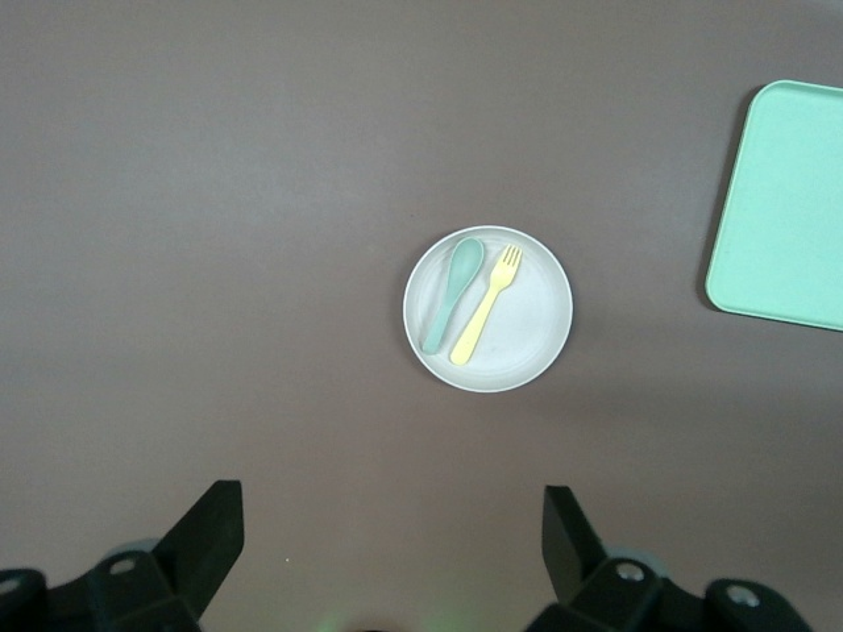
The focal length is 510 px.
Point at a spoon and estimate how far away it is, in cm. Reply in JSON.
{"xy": [447, 295], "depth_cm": 61.6}
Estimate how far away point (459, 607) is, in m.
0.68
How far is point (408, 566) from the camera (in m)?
0.68
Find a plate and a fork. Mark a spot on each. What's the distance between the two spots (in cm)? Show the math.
Plate: at (527, 344), depth ≈ 63.0 cm
Fork: at (485, 303), depth ≈ 61.5 cm
Difference across the image ≈ 7.3 cm
Depth difference = 63.0 - 61.5 = 1.5 cm
Total distance = √(difference across the image² + depth difference²) = √(7.3² + 1.5²) = 7.5 cm
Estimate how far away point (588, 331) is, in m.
0.63
